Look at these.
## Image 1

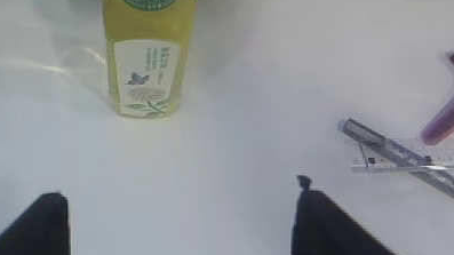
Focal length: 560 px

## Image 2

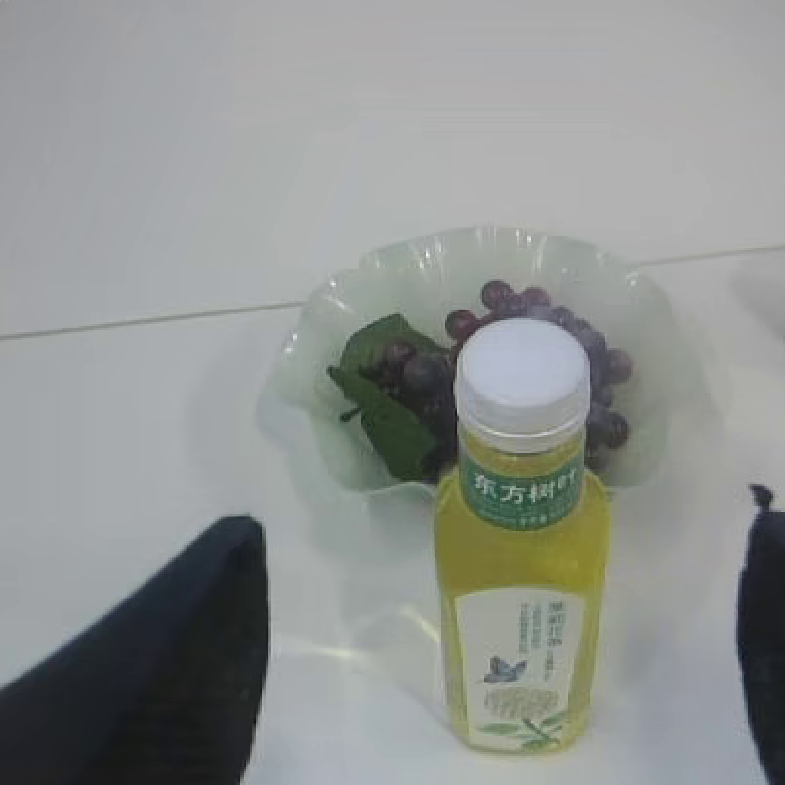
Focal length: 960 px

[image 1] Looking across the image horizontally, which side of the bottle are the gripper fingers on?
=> Right
